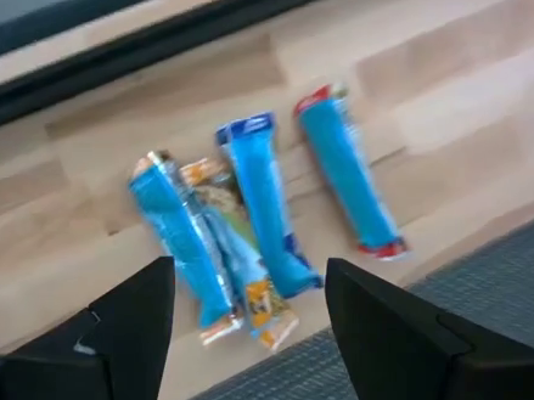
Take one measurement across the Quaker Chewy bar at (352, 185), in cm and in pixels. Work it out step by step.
Actual size ≈ 12.8 cm
Opposite edges: (316, 92), (381, 258)
Apparent size = sqrt((381 - 316)^2 + (258 - 92)^2) = 178 px
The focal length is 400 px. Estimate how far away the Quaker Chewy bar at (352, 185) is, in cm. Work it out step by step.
Distance = focal length * actual size / apparent size = 400 * 12.8 / 178 = 28.8 cm
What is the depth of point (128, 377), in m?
0.067
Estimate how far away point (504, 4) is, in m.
0.313
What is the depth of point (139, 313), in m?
0.073
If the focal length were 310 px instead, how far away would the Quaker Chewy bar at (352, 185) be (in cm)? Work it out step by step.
Distance = focal length * actual size / apparent size = 310 * 12.8 / 178 = 22.3 cm
